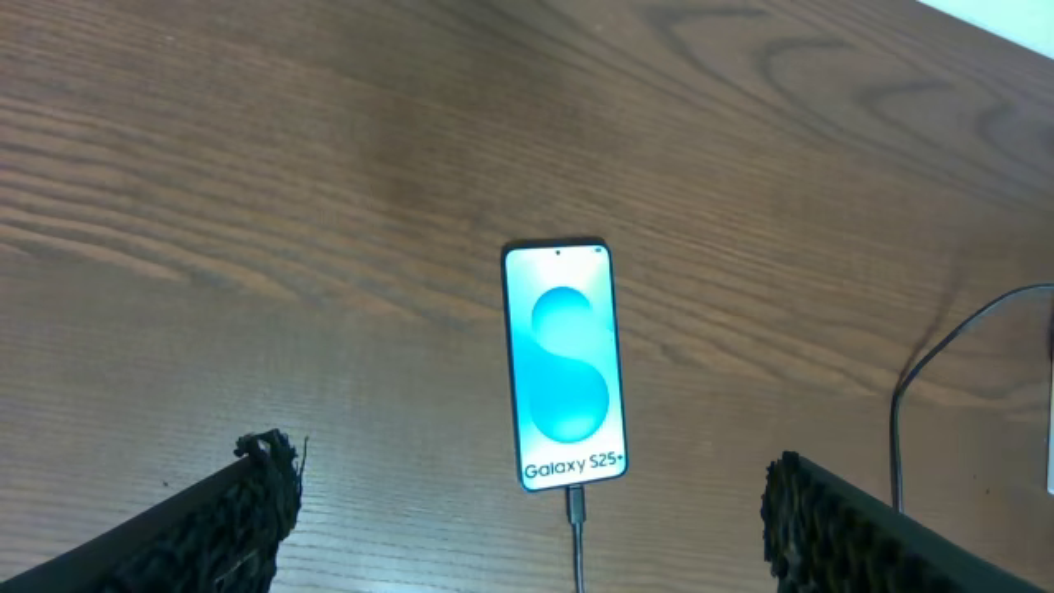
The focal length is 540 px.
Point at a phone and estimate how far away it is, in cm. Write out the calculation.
Pixel: (557, 270)
Edges: (554, 239), (573, 483)
Span in the image = sqrt((573 - 554)^2 + (483 - 239)^2) = 245 px
True span ≈ 16.2 cm
Distance from the camera = focal length * true span / span in the image = 540 * 16.2 / 245 = 35.7 cm
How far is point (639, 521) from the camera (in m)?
0.371
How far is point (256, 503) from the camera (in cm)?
9.1
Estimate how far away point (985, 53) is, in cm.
49.3
